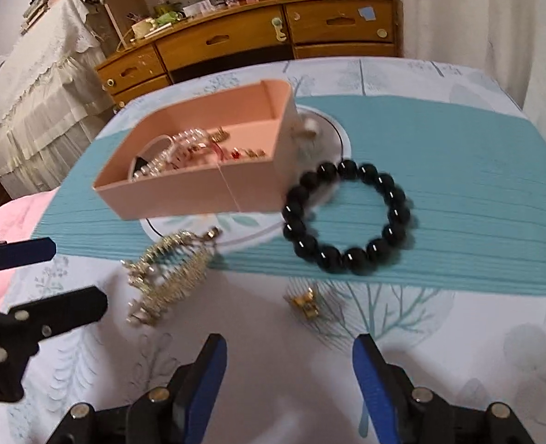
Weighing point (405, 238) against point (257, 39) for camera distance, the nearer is point (405, 238).
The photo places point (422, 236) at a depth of 16 centimeters.
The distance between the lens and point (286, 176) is 20 centimeters.
